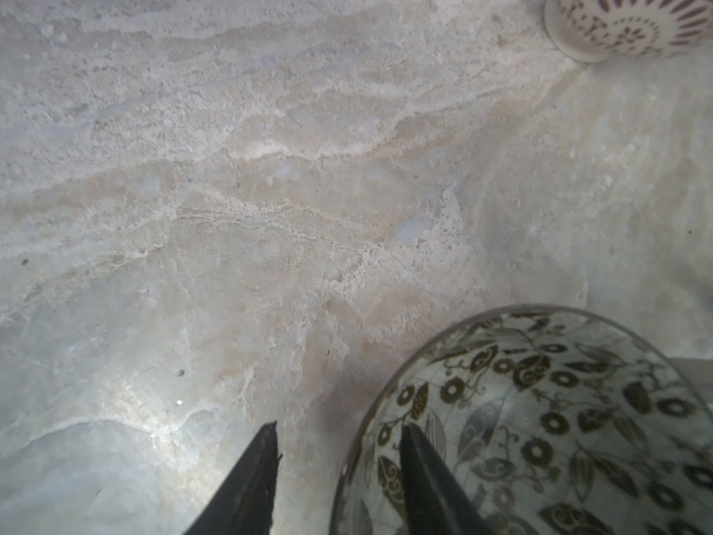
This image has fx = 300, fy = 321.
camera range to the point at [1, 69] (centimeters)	12.6
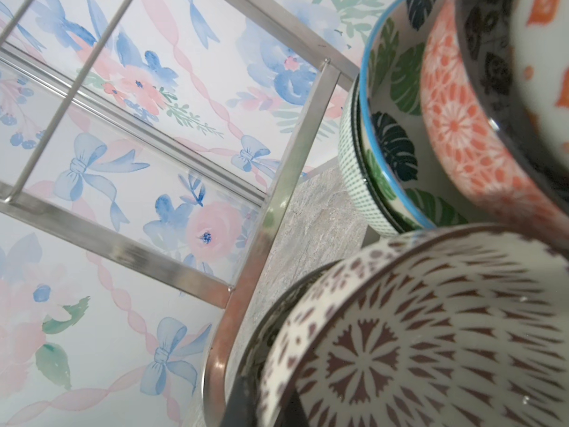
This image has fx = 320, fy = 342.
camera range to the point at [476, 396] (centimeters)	12.4
